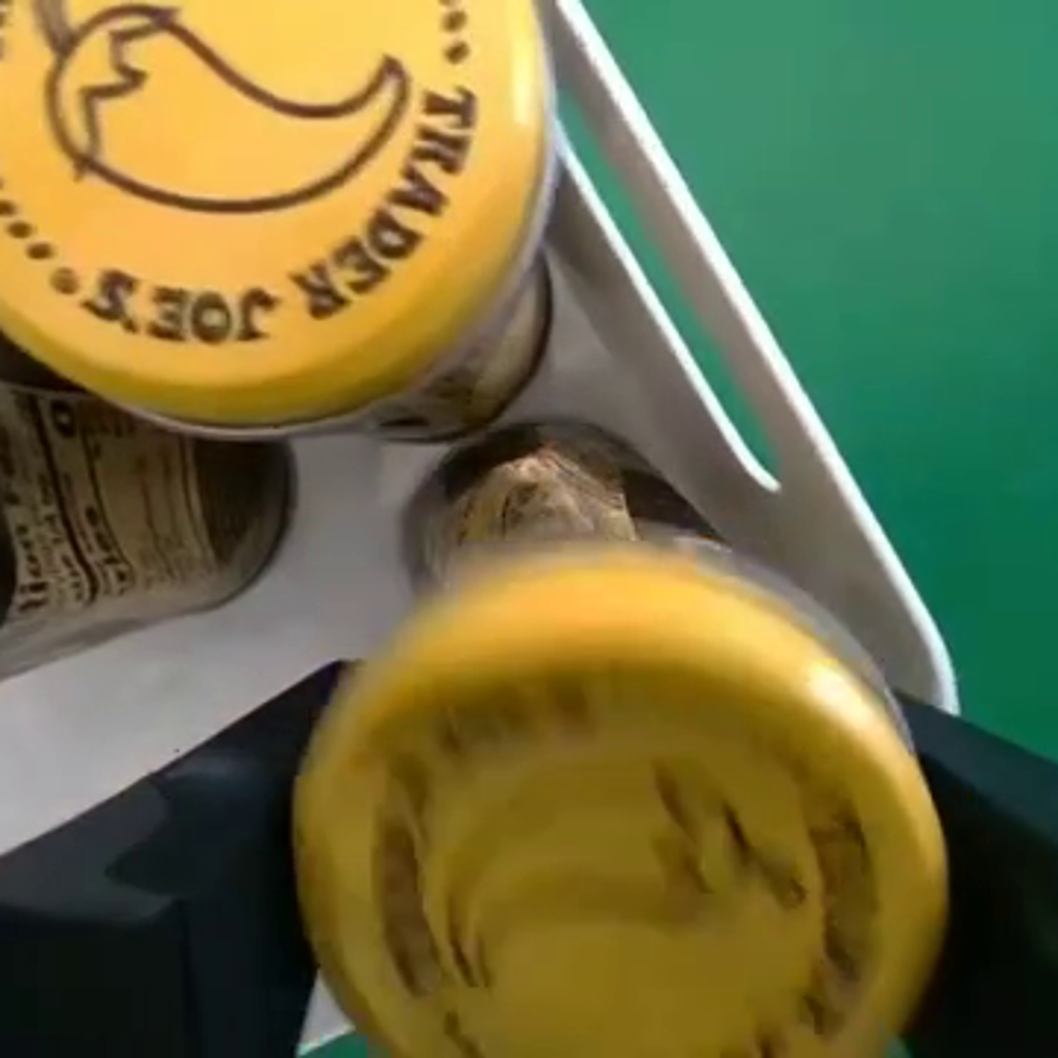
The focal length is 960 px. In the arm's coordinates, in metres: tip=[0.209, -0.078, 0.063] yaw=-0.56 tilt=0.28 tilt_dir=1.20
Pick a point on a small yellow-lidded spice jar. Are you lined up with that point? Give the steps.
Small yellow-lidded spice jar: pixel (615, 800)
Going straight down, the gripper lands at: (557, 705)
Gap right in the picture ≈ 0.003 m
Gap up in the picture ≈ 0.003 m
Picture right, in the arm's axes = (cos(yaw), sin(yaw)) = (cos(-0.56), sin(-0.56)) = (0.847, -0.531)
Picture up, in the arm's axes = (-sin(yaw), cos(yaw)) = (0.531, 0.847)
Move = gap right · picture right + gap up · picture up = 0.003 · (0.847, -0.531) + 0.003 · (0.531, 0.847) = (0.004, 0.001) m
New position = tip + move = (0.209, -0.078) + (0.004, 0.001) = (0.213, -0.077) m
Length of the move = √(0.004² + 0.001²) = 0.004 m
Lined up (within 0.02 m)? 0.004 < 0.02, so yes
